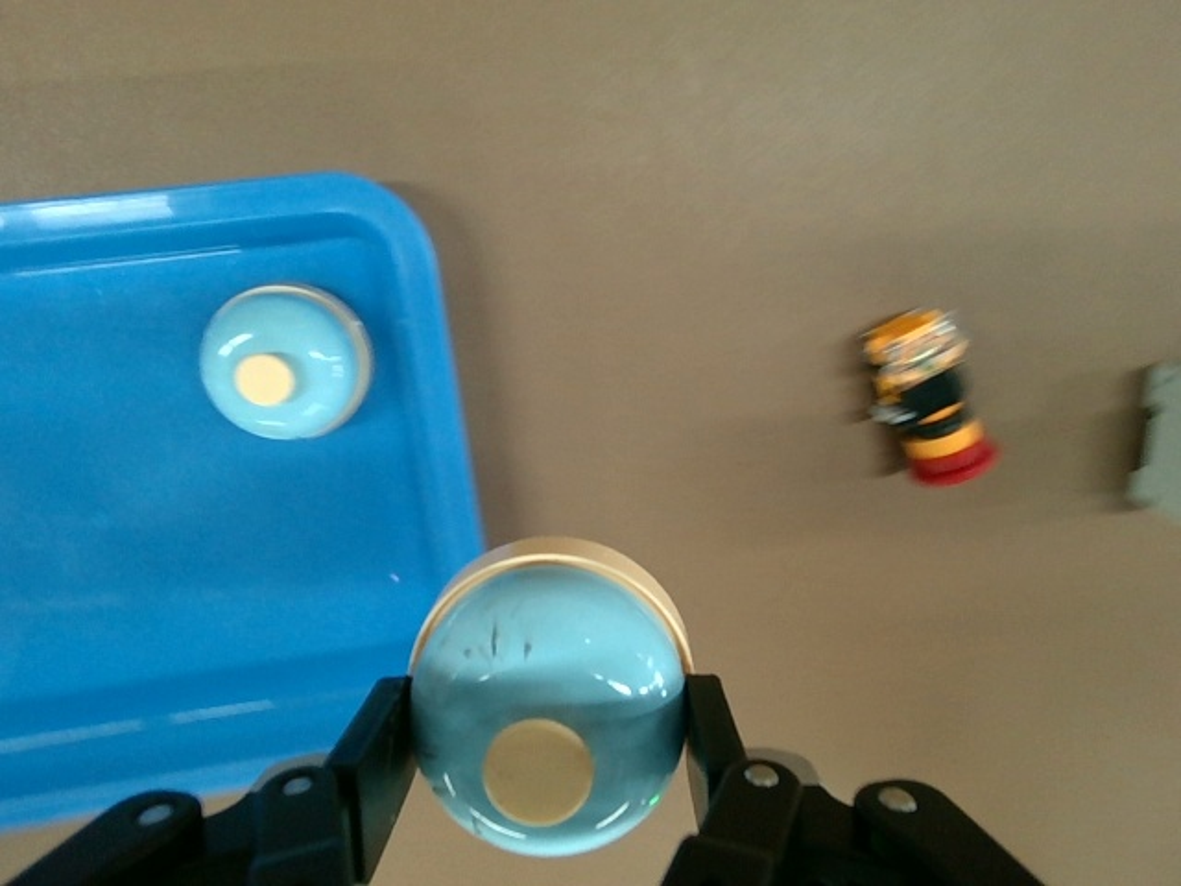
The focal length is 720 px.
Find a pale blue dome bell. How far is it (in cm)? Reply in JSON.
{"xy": [548, 711], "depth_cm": 13.0}
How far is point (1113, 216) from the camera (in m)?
0.327
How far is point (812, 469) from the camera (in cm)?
35.0
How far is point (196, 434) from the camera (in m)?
0.307
